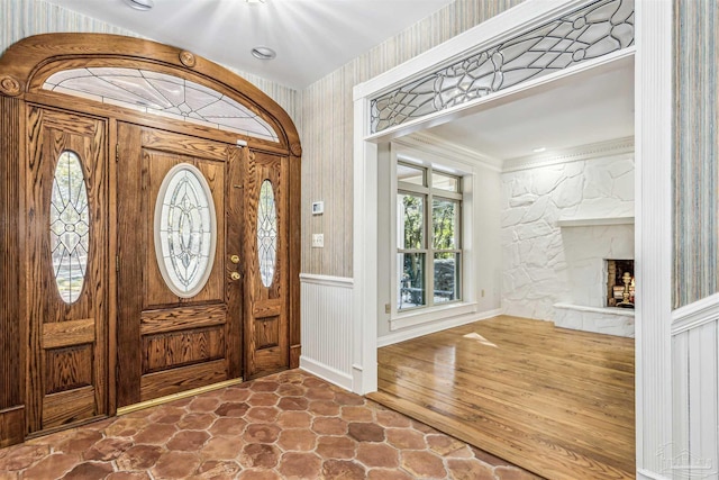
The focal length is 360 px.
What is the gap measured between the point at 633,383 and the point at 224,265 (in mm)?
3689

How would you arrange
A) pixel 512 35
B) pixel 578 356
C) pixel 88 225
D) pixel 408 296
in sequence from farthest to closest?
pixel 408 296 > pixel 578 356 > pixel 88 225 > pixel 512 35

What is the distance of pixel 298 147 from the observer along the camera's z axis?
3590 mm

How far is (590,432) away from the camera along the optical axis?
7.55 feet

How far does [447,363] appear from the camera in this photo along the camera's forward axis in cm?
367

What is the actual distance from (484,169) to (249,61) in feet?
13.6

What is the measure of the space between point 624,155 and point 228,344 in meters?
5.62

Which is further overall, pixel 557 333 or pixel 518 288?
pixel 518 288

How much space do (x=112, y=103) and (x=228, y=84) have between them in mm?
932

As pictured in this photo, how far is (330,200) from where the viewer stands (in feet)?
10.7

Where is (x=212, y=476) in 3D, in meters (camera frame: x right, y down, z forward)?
(-0.77, 1.24, 1.87)

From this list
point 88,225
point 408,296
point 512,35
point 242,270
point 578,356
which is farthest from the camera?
point 408,296

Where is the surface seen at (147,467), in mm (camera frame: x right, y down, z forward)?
(-1158, 1241, 1947)

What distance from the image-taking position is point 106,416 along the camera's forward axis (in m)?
2.49

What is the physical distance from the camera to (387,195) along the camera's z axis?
4.36 m

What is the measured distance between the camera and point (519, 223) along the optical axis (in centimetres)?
601

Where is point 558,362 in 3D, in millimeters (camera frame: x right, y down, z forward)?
(2068, 1270, 3691)

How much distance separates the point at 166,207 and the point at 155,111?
0.74 meters

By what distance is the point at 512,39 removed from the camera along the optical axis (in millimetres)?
2051

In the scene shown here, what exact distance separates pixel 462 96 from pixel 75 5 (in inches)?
104

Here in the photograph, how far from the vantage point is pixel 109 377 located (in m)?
2.52

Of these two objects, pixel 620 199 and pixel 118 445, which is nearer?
pixel 118 445
